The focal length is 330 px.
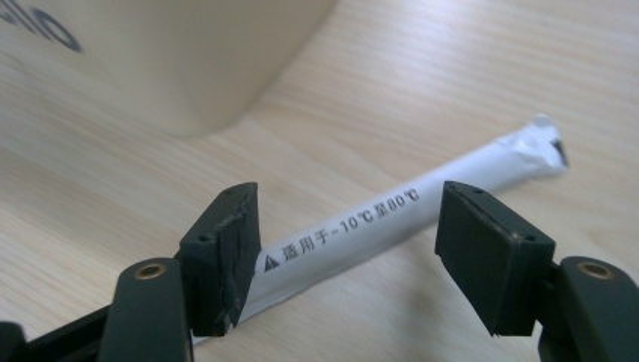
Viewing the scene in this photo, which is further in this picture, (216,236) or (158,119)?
(158,119)

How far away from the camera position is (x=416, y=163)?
0.135 meters

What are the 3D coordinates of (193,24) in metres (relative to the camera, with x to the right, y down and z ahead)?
(-0.039, -0.048, 0.100)

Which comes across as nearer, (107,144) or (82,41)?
(82,41)

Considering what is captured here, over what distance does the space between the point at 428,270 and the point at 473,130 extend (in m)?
0.067

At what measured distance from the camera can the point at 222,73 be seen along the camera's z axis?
12.0 centimetres

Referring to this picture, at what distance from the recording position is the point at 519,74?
0.522ft

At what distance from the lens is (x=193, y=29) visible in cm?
10.1

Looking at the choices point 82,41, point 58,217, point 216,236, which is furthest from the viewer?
point 58,217

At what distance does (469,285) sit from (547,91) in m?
0.123

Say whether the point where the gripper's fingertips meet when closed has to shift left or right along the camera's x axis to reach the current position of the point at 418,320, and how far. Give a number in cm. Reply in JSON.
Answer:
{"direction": "right", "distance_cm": 2.4}

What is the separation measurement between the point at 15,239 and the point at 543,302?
0.547ft

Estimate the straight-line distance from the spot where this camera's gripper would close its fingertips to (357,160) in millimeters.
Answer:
29

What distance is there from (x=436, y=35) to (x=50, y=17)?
163 mm

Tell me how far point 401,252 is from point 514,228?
0.173ft

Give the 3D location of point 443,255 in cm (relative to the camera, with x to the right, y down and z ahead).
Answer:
(3.8, 2.3, 10.1)

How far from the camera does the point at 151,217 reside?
0.407ft

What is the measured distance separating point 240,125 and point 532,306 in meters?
0.121

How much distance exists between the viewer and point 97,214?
0.125m

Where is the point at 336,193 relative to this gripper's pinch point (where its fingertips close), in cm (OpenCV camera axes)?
(-0.2, -0.1, 1.6)

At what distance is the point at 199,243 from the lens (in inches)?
2.55

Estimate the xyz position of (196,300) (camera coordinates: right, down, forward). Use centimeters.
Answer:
(-2.5, 2.5, 6.8)

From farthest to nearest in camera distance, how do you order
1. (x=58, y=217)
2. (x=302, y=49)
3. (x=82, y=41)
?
(x=302, y=49), (x=58, y=217), (x=82, y=41)

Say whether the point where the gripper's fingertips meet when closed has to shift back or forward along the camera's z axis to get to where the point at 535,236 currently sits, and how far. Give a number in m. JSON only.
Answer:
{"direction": "back", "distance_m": 0.046}

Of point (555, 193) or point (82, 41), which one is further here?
point (555, 193)

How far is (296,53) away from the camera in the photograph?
6.39 inches

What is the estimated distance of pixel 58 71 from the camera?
14.4 cm
